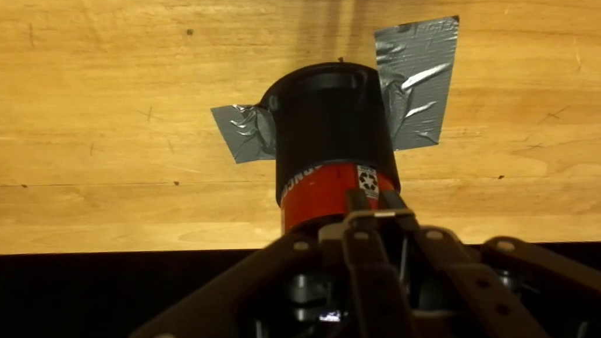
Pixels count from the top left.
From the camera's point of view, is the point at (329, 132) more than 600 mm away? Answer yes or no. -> no
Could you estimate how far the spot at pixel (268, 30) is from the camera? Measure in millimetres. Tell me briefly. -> 251 mm or so.
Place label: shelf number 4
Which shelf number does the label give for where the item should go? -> Shelf number 4
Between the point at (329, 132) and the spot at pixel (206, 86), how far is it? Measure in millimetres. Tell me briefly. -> roughly 92 mm
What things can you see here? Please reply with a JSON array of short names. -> ["wooden surface", "black and red cylindrical object", "grey tape", "dark gripper"]
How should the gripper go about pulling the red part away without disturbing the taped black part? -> Grip the red part firmly and pull it slowly straight out, away from the tape.
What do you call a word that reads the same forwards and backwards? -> A palindrome
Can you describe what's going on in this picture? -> A dark gripper is reaching over a light wooden surface toward a red and black cylindrical object. The black part of the object sits between two pieces of shiny grey tape stuck to the wood. The area below the edge of the wood is very dark.
